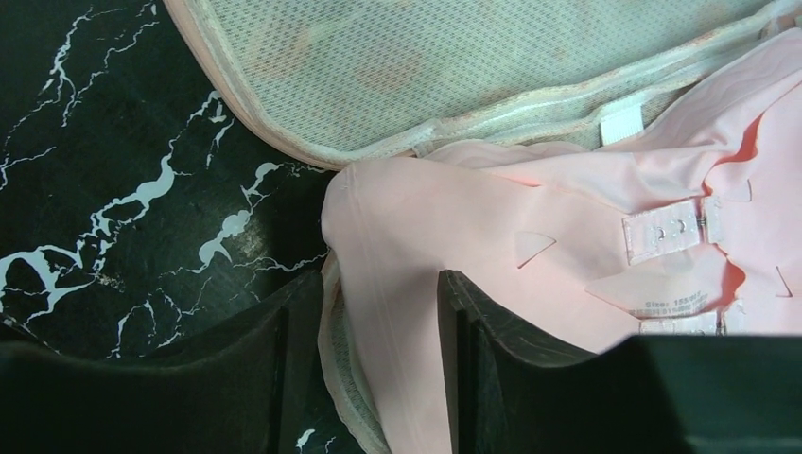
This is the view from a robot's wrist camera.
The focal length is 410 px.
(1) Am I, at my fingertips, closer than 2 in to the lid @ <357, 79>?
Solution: no
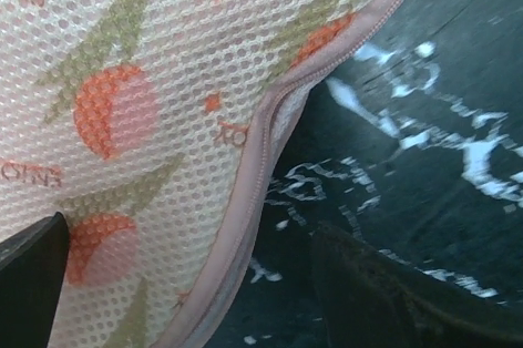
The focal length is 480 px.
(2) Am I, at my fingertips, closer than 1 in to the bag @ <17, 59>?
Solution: no
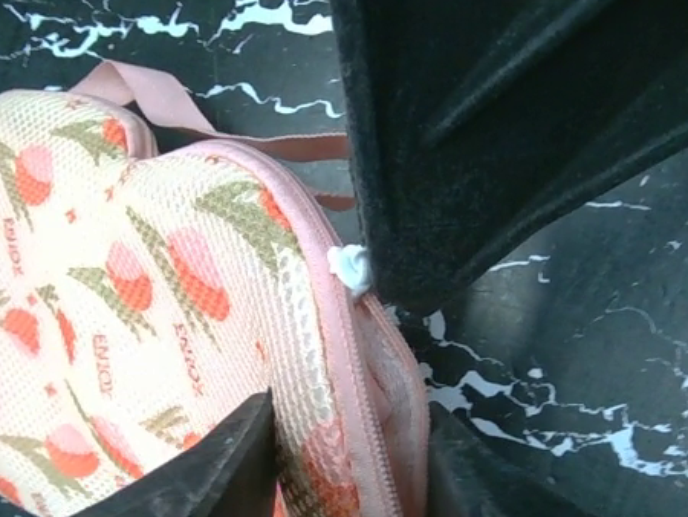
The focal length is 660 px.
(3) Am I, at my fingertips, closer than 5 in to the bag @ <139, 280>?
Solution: yes
